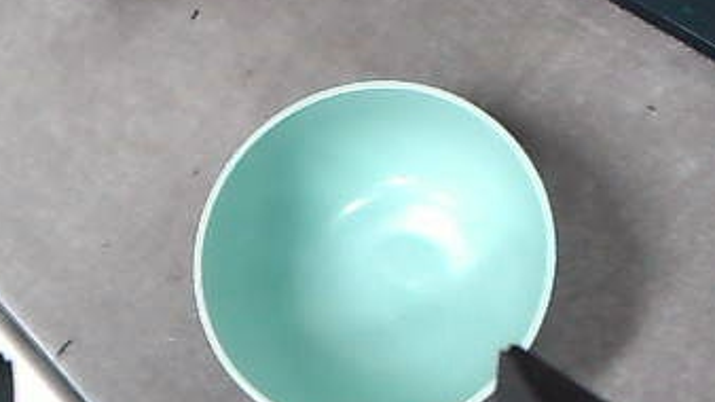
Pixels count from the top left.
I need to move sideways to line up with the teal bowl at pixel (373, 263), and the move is 2 in right.
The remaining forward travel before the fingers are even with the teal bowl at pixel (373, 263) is 9 in.
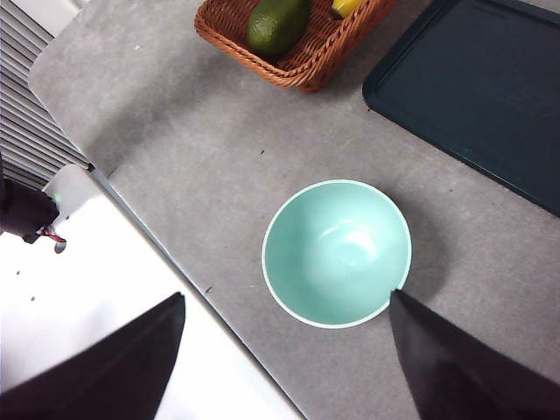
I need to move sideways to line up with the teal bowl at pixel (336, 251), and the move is 2 in right.
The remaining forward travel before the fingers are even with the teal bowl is 9 in.
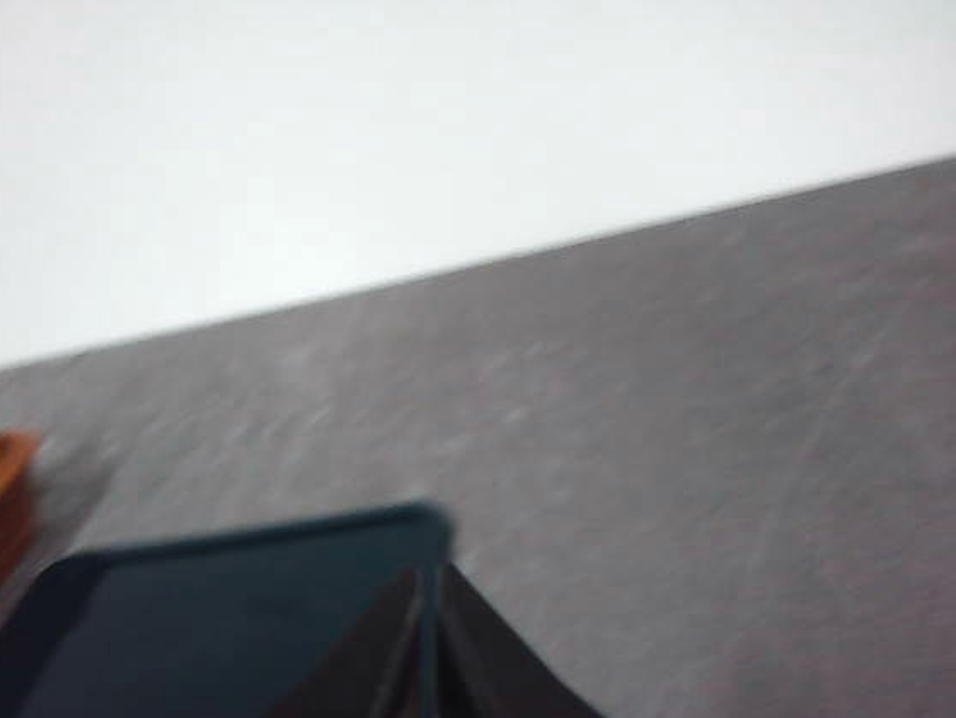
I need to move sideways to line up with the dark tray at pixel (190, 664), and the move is 5 in left.
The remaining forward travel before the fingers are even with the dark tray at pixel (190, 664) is 8 in.
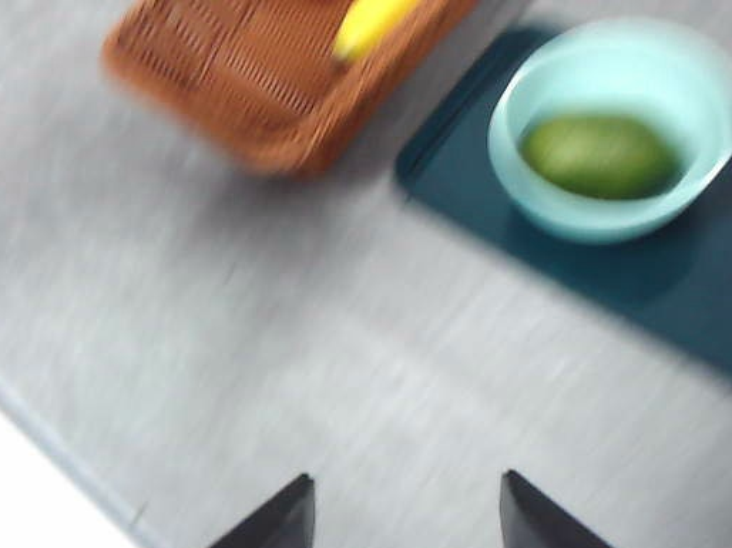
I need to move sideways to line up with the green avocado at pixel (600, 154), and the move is 4 in right.
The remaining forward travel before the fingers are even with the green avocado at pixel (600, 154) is 10 in.
